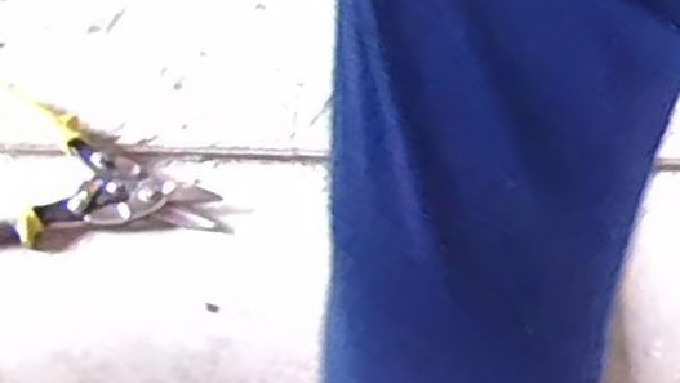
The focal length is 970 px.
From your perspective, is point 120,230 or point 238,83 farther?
point 238,83

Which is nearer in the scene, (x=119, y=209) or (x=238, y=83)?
(x=119, y=209)

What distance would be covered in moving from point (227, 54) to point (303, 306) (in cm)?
29.2

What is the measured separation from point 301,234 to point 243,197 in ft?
0.196

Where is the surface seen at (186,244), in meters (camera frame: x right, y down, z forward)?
(-0.117, 0.041, 0.747)

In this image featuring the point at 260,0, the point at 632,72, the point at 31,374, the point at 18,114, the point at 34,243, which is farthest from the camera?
the point at 260,0

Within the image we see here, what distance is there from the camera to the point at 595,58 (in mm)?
206

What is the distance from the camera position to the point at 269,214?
2.517 feet

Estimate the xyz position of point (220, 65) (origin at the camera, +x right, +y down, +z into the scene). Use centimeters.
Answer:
(-10.7, -11.2, 88.0)

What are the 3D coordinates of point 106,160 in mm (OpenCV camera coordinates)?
(-187, -24, 787)

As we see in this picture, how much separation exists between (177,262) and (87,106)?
0.587 feet

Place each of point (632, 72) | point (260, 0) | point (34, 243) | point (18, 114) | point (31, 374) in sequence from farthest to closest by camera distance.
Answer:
point (260, 0) > point (18, 114) > point (34, 243) > point (31, 374) > point (632, 72)

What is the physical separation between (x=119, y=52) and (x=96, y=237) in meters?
0.221

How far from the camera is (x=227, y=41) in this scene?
90.7cm

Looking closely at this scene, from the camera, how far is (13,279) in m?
0.726

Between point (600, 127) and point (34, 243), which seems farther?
point (34, 243)

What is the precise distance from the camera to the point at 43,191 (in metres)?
0.798

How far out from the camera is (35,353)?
676 mm

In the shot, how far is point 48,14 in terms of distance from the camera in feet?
3.094

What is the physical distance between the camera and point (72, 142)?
78.5cm

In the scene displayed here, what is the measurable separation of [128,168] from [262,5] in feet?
0.831

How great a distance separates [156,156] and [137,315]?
0.531 ft

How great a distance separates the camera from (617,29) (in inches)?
8.03
